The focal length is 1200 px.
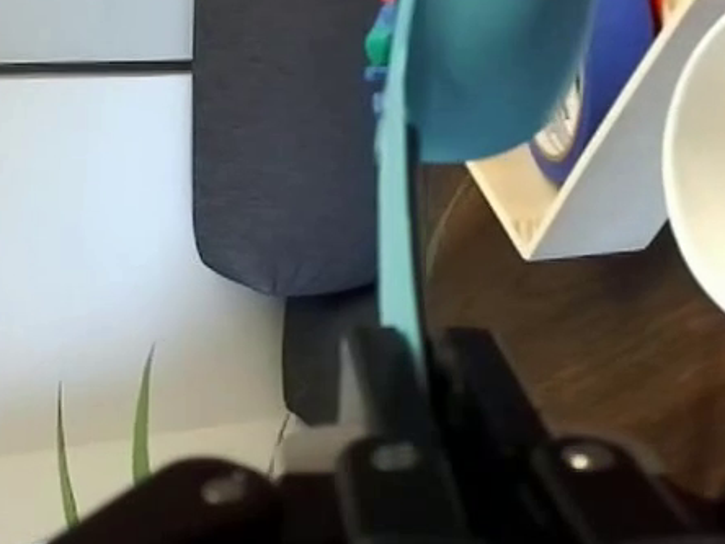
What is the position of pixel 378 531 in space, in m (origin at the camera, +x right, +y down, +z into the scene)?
(0.001, 0.024, 0.110)

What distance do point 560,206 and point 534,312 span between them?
0.412 ft

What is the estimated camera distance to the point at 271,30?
1.55 meters

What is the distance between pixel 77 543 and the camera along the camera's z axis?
0.11 metres

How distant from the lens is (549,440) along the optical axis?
13.7 centimetres

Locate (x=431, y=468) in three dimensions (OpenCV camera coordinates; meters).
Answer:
(0.007, 0.021, 0.128)

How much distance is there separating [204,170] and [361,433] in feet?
5.17

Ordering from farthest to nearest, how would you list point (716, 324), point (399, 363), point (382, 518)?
point (716, 324), point (399, 363), point (382, 518)

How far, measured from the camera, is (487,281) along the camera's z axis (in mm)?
620

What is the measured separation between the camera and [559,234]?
19.06 inches

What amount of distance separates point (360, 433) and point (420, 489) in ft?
0.08

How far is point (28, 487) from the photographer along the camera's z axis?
1.68 meters

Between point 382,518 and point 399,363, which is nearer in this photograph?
point 382,518

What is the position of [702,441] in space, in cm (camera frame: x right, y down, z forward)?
(13.5, 6.9, 50.6)

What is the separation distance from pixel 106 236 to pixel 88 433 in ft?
1.04

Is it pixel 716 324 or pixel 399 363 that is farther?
pixel 716 324

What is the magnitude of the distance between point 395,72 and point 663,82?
283 millimetres

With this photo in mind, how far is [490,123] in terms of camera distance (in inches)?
7.14

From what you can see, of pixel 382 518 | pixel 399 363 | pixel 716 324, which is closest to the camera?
pixel 382 518

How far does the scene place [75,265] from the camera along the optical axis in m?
1.73

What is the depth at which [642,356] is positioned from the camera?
1.741 feet

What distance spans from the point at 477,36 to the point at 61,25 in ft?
5.13
